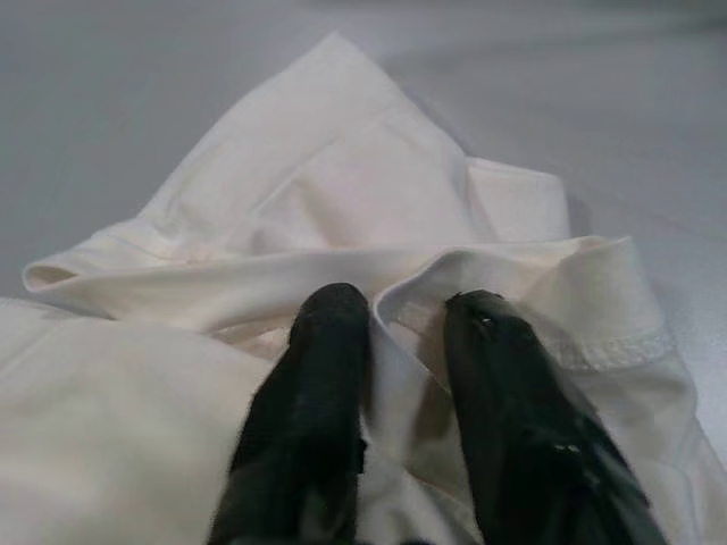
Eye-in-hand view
Distance of the white cloth at column 399, row 340 relative to the surface at column 334, row 97 (millimetres)?
Answer: 103
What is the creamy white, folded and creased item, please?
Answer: A piece of cloth
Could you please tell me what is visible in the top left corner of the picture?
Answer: A plain grey surface
In this picture, how far from the camera is the white cloth at column 399, row 340 (millimetres)?
Answer: 94
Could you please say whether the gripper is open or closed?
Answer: Open
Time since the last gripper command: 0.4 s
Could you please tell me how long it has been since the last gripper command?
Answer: It has been 0.4 s since the last gripper command.
